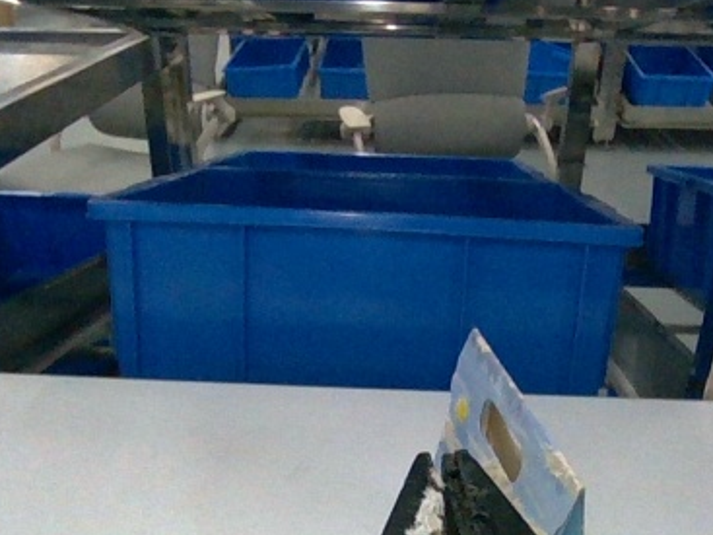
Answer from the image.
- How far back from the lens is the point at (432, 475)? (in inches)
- 3.7 in
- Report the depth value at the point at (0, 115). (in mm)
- 830 mm
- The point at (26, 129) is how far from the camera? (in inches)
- 34.9 in
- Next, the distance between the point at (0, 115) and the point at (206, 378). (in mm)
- 372 mm
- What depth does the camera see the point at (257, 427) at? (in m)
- 0.581 m
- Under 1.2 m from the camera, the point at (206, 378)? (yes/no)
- yes
